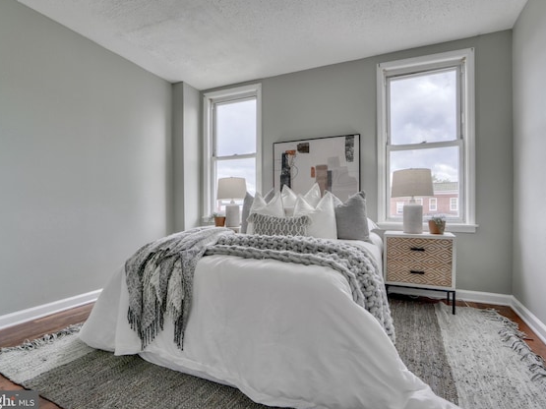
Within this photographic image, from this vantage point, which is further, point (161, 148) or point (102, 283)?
point (161, 148)

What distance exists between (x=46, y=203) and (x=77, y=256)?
59 centimetres

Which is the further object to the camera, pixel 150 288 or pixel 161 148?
pixel 161 148

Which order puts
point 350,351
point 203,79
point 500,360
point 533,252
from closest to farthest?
point 350,351 → point 500,360 → point 533,252 → point 203,79

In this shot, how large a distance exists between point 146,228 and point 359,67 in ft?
10.7

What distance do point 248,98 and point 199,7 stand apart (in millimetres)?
1579

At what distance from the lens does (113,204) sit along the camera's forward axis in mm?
3193

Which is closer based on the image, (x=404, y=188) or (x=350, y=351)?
(x=350, y=351)

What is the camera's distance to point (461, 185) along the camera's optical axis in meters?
2.80

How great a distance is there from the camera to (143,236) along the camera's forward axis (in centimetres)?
354

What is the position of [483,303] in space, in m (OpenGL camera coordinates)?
(2.05, -0.96, -2.60)

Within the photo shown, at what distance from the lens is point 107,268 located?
313cm

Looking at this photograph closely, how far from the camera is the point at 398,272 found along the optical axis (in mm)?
2535

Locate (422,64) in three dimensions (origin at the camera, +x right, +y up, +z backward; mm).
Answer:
(1631, 1524, -2935)

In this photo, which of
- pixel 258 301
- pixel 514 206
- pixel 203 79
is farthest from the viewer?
pixel 203 79

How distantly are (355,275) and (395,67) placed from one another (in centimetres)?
265

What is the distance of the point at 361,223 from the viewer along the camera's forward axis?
239 centimetres

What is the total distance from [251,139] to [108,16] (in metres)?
1.95

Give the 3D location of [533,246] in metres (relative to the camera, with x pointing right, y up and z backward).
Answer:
(2.08, -0.33, -2.11)

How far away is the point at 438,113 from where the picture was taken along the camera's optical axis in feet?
9.54

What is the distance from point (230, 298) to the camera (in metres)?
1.45

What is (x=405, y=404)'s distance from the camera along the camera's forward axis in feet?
3.51

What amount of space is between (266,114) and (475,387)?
3.35m
